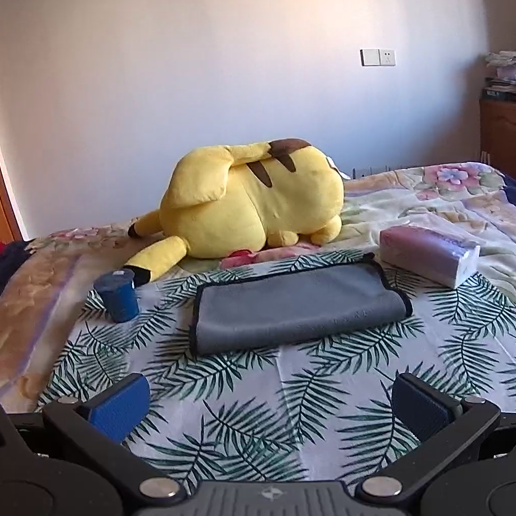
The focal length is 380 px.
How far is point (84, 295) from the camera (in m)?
0.66
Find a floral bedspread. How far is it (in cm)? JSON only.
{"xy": [6, 362], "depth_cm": 48.7}
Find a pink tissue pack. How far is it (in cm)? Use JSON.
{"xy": [445, 260], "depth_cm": 52.5}
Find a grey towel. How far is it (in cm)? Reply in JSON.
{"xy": [290, 307], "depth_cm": 52.2}
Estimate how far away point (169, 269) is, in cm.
69.6
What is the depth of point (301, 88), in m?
1.52
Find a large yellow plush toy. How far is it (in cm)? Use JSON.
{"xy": [257, 195], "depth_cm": 73.0}
